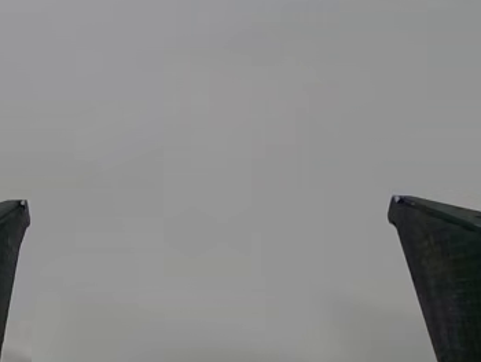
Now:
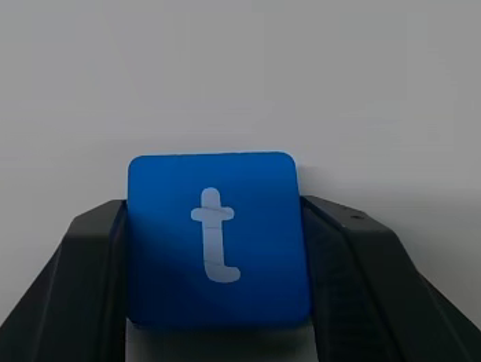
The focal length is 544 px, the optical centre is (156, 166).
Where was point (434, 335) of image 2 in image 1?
on the gripper
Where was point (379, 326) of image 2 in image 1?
on the gripper
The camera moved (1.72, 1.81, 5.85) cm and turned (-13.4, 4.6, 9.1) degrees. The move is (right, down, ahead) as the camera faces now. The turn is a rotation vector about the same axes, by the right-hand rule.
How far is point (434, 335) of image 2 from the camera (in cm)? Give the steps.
Same point in image 1: it moves with the camera, so can't triangulate
Depth by eye ≈ 6.2 cm
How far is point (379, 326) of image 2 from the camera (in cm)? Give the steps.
Same point in image 1: it moves with the camera, so can't triangulate
Depth by eye ≈ 6.4 cm
